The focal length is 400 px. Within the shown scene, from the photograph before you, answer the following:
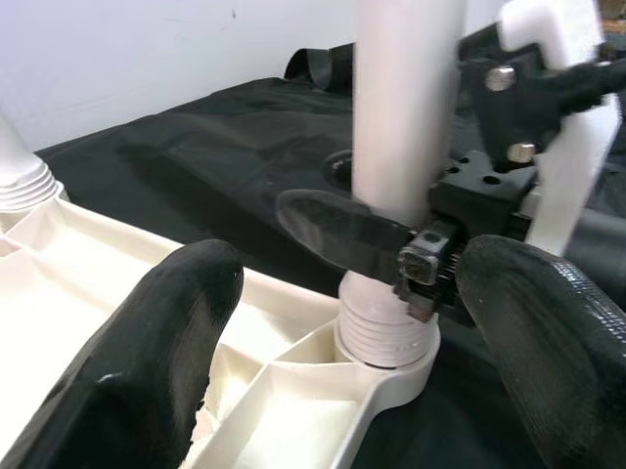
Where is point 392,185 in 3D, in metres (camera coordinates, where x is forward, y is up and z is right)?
(0.142, 0.018, 0.027)

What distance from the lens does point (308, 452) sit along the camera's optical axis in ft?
0.607

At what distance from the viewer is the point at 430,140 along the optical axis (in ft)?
0.439

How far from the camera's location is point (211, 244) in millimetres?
94

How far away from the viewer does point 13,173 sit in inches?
12.33

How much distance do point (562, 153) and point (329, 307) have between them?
14.9 cm

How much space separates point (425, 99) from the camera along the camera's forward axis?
0.411 ft

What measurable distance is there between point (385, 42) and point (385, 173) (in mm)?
43

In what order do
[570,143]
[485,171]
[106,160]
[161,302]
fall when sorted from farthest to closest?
[106,160]
[485,171]
[570,143]
[161,302]

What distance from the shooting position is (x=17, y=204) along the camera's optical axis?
0.320 metres

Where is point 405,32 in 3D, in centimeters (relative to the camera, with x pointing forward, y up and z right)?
(11.4, 5.9, 2.6)

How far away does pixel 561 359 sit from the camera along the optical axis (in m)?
0.064

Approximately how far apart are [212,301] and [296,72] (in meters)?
0.697

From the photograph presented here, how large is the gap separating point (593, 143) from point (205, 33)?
0.591m

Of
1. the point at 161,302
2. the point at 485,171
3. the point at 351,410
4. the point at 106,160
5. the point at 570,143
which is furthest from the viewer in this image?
the point at 106,160

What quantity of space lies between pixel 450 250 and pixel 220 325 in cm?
8.1

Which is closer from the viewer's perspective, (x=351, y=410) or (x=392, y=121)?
(x=392, y=121)

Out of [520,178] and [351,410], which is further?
[351,410]

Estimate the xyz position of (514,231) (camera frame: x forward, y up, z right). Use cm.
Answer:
(13.0, 0.1, 6.5)

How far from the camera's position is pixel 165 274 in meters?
0.075

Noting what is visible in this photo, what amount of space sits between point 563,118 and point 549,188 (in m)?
0.022

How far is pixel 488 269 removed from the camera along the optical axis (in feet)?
0.280

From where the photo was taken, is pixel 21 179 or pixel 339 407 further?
pixel 21 179
